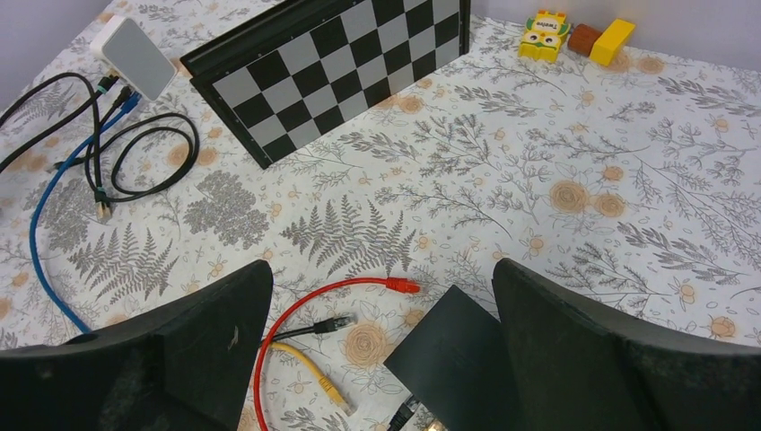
whats the distance gripper tips -> the floral cloth located at x=569, y=165
Tell me briefly.
Answer: Distance is 35.7cm.
